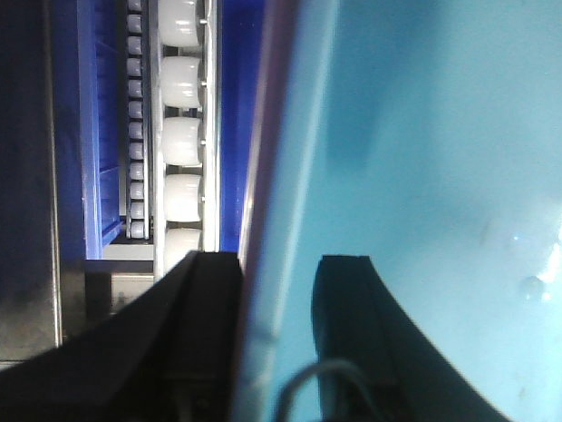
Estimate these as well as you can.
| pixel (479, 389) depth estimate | 0.197 m |
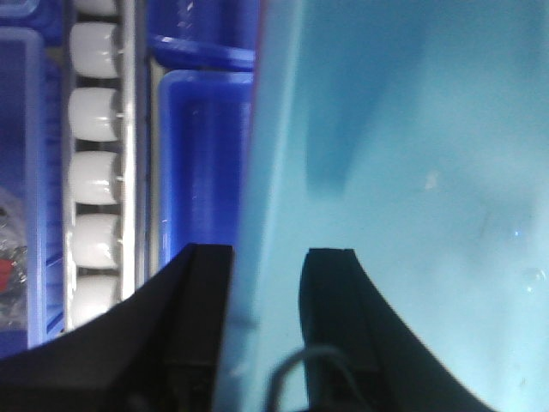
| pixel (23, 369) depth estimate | 0.060 m |
